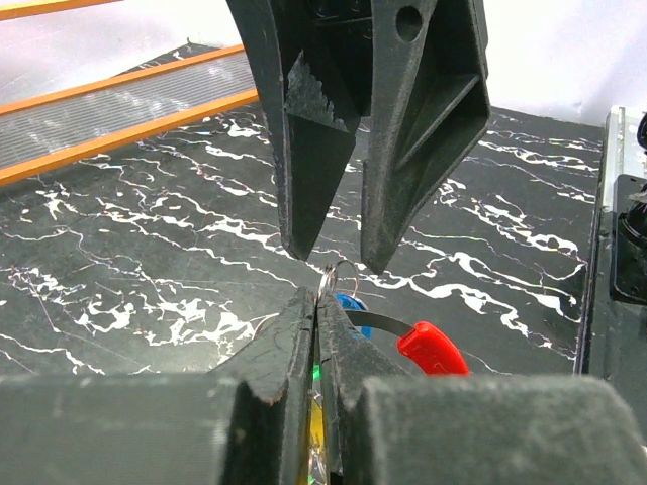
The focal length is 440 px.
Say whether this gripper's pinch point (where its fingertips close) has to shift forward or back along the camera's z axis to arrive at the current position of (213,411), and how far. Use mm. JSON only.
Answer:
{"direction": "back", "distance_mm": 117}

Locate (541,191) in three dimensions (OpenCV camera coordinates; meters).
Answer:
(0.235, -0.055, 0.470)

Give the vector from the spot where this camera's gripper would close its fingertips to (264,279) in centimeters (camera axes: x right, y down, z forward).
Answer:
(-4.7, 1.2, 22.0)

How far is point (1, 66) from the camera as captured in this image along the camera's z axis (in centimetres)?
57.5

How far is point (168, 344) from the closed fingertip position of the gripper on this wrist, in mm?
211

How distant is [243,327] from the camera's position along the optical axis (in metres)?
0.331

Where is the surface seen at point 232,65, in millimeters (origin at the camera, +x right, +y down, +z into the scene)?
(-148, -288, 710)

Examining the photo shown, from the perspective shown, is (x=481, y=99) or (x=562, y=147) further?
(x=562, y=147)

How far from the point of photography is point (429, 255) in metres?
0.393

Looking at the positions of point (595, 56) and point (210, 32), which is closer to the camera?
point (595, 56)

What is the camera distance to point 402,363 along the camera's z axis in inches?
12.16

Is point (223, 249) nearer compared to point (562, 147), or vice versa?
point (223, 249)

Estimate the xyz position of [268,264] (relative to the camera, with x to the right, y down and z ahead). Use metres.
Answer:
(-0.048, 0.019, 0.381)

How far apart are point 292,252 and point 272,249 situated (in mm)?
227

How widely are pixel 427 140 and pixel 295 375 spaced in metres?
0.118

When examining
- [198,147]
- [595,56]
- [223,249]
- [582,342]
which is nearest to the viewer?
[582,342]

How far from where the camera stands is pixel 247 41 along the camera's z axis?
6.22 inches

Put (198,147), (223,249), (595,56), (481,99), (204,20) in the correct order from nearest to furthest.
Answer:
(481,99)
(223,249)
(198,147)
(595,56)
(204,20)

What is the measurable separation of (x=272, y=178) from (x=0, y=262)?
26.5 centimetres

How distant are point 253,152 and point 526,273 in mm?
325

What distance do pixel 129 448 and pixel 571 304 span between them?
1.276ft

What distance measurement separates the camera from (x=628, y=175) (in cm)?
47.7

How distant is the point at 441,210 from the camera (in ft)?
1.446

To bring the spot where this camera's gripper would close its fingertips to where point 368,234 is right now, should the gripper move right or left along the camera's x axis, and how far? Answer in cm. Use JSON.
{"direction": "right", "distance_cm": 1.8}

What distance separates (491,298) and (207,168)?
328 millimetres

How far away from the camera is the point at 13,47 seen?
58.0 centimetres

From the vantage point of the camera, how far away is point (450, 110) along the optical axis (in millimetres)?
157
